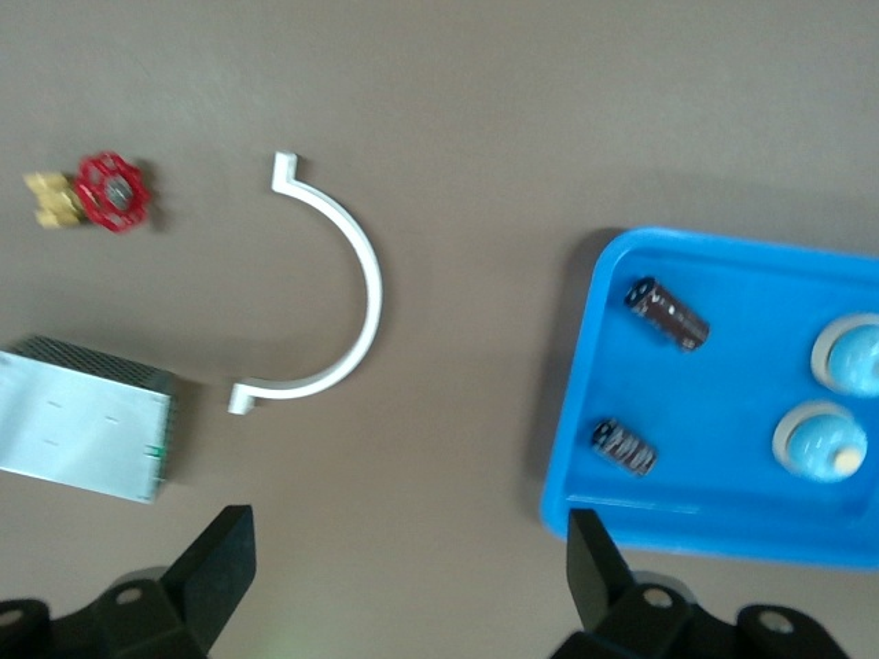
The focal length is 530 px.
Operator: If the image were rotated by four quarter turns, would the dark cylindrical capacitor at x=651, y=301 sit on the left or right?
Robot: Right.
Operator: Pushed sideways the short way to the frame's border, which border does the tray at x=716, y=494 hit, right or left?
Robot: Right.
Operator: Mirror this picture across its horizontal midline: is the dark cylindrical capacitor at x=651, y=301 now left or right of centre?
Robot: Right.
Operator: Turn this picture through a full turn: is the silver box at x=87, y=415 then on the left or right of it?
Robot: Left.
